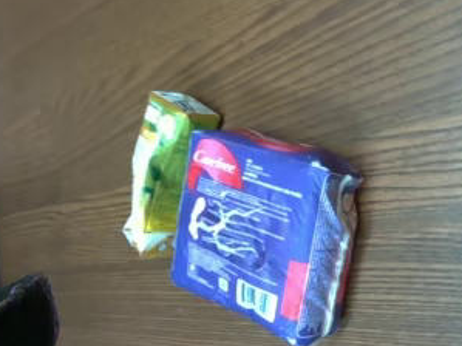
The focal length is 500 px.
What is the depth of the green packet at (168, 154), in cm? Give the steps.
True span ≈ 14.1 cm
Opposite edges: (137, 250), (188, 96)
Span in pixels = √((188 - 137)² + (250 - 96)²) = 162 px
Depth = focal length · true span / span in pixels = 500 · 14.1 / 162 = 43.5 cm
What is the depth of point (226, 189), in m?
0.346
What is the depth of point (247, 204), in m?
0.332
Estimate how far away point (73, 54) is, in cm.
58.0
